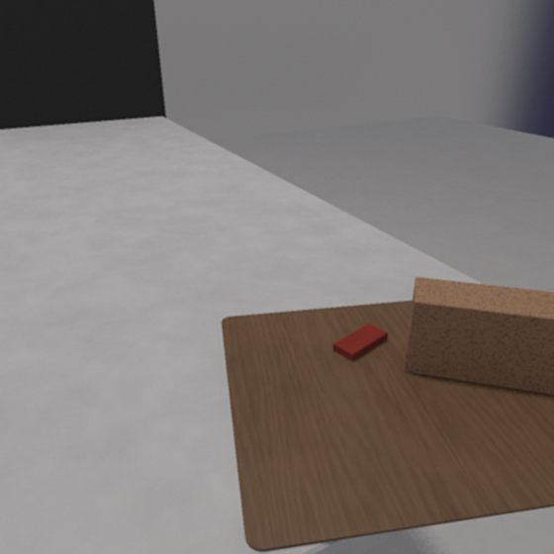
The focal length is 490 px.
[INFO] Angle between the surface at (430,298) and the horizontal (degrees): 1 degree
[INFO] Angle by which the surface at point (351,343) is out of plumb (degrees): 90 degrees
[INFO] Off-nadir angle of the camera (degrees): 63 degrees
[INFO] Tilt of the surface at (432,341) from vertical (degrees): 0 degrees
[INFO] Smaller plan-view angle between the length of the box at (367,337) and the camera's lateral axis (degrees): 42 degrees
